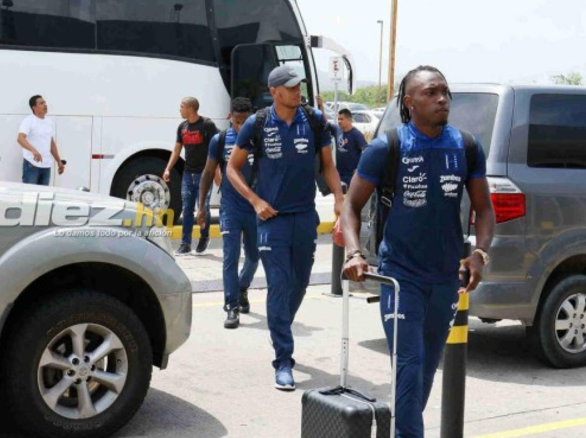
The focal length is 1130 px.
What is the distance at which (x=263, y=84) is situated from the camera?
1568cm

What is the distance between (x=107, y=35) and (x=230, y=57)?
1820 millimetres

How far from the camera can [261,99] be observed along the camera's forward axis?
15.6 meters

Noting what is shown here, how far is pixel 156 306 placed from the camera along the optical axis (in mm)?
5765

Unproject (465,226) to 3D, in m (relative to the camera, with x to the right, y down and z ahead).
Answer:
(1.06, 0.05, 6.95)

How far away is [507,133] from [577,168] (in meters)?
0.59

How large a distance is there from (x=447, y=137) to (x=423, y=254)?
49 cm

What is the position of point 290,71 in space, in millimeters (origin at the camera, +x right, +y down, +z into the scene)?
(-16, -881, 6755)

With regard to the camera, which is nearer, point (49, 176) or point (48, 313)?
point (48, 313)

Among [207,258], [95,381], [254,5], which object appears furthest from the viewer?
[254,5]

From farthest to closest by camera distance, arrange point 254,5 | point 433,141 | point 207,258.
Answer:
point 254,5 > point 207,258 > point 433,141

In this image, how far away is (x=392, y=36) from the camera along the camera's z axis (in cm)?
3670

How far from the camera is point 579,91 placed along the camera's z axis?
24.7ft

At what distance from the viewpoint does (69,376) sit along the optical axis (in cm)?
537

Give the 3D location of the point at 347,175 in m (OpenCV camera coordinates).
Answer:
(0.71, -0.56, 14.66)

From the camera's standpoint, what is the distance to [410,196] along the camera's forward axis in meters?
4.56

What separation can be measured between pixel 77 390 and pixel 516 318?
2.99 meters

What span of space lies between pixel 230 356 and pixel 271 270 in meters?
1.12

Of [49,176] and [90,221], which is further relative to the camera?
[49,176]

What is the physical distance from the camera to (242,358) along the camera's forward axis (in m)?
7.57

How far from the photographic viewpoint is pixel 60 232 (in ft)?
17.7

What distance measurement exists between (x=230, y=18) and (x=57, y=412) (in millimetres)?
10938
